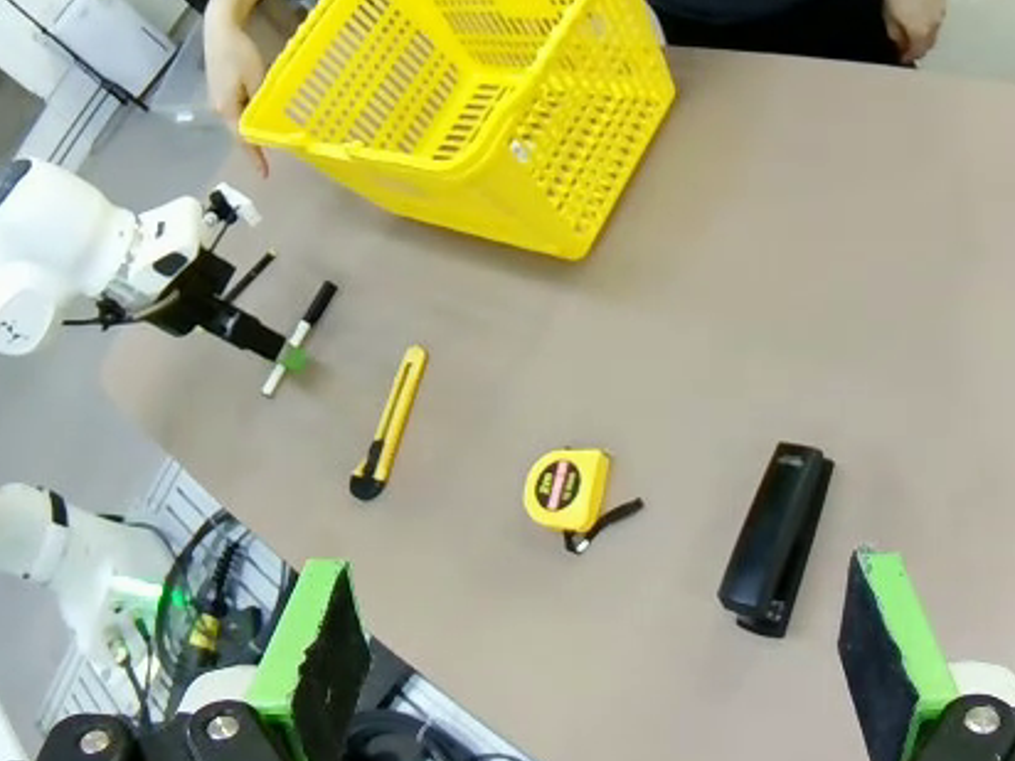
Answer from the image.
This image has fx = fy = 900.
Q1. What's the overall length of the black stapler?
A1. 117 mm

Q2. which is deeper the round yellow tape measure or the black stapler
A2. The round yellow tape measure

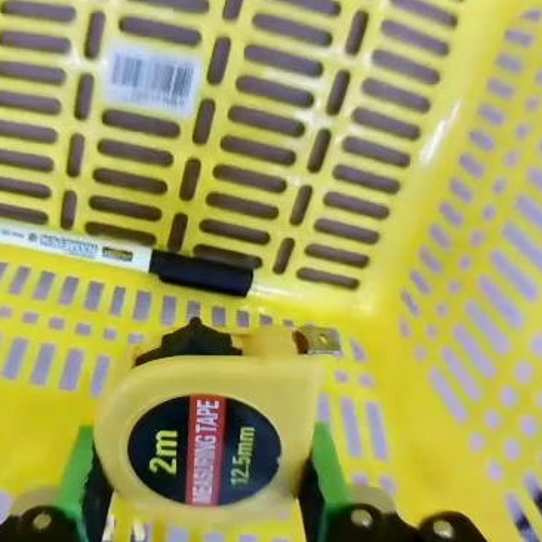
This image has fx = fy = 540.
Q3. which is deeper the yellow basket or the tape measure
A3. The yellow basket

